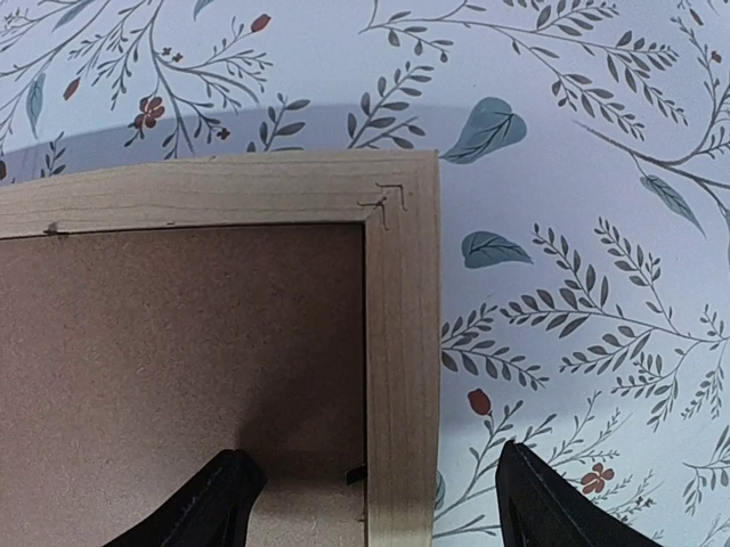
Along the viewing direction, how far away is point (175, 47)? Maybe 11.6 cm.
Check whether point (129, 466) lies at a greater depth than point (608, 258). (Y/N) N
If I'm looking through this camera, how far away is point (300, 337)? That's 9.4 cm.
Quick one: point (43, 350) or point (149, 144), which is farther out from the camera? Point (149, 144) is further.
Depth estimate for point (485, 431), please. About 11.6 cm from the camera.
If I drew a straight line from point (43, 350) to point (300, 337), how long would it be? They're about 8.9 cm apart.
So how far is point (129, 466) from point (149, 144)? Roughly 10.7 cm.
